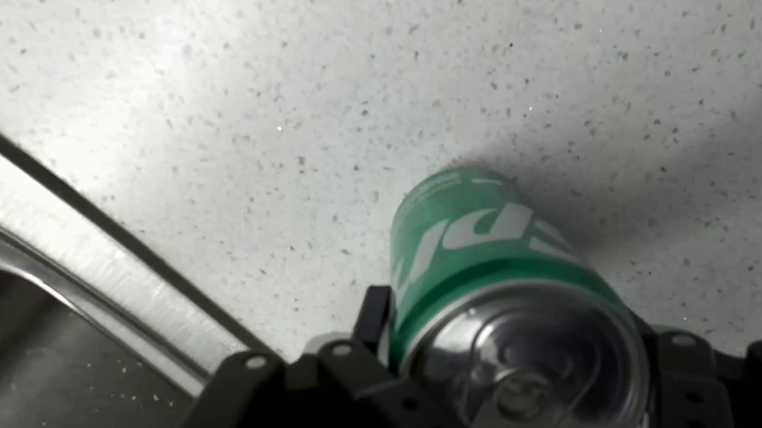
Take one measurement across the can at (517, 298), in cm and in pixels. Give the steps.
True size: about 5.5 cm
Edge pixels: (394, 300), (620, 298)
Apparent size = sqrt((620 - 394)^2 + (300 - 298)^2) = 226 px
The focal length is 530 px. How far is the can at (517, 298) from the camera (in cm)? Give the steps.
Distance = focal length * true size / apparent size = 530 * 5.5 / 226 = 12.9 cm
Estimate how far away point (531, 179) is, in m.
0.21
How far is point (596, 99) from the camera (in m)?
0.20
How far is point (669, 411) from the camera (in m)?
0.09
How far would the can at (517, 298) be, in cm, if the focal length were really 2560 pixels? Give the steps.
Distance = focal length * true size / apparent size = 2560 * 5.5 / 226 = 62.3 cm
